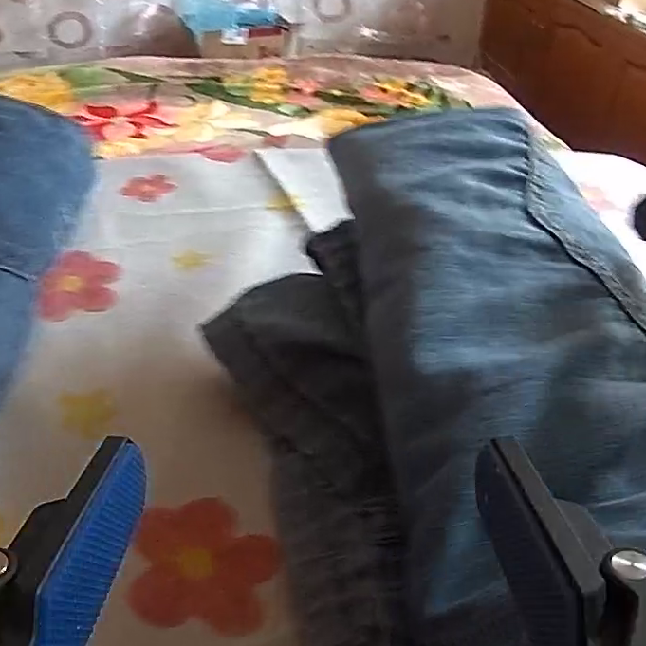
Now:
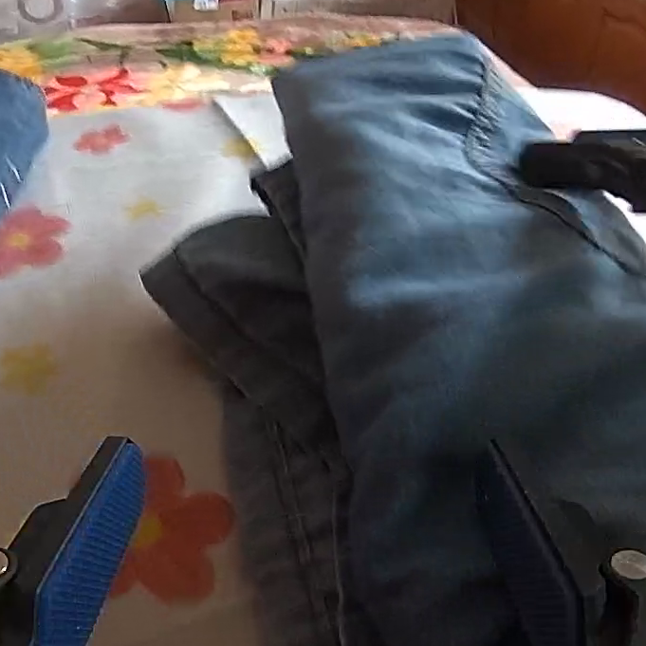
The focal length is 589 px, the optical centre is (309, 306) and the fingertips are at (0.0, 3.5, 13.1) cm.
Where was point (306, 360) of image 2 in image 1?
[356, 419]
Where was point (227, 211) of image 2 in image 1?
[277, 268]
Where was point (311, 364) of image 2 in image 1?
[362, 422]
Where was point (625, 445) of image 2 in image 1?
[638, 501]
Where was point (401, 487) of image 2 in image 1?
[453, 539]
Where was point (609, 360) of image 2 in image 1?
[631, 427]
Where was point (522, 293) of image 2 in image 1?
[563, 362]
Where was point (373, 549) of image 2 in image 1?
[425, 590]
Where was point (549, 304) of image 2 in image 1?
[585, 373]
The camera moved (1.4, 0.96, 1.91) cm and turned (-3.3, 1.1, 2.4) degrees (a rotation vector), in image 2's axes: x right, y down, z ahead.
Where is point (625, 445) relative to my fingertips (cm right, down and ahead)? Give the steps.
Match in image 1: (638, 501)
Lens distortion: too large to triangulate
Depth ≈ 11.5 cm
Right of the camera ≈ 7.0 cm
Down from the camera ≈ 3.1 cm
From the fingertips = (right, down, depth) - fingertips = (7.0, 3.1, 11.5) - (0.0, 3.5, 13.1) = (7.0, -0.4, -1.6) cm
Would the fingertips close on that exact spot? no
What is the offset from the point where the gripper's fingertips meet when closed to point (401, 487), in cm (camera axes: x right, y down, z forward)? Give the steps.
Match in image 1: (453, 539)
Lens distortion: too large to triangulate
Depth ≈ 11.5 cm
Right of the camera ≈ 1.9 cm
Down from the camera ≈ 3.7 cm
From the fingertips = (right, down, depth) - fingertips = (1.9, 3.7, 11.5) - (0.0, 3.5, 13.1) = (1.9, 0.2, -1.6) cm
Would the fingertips close on that exact spot? yes
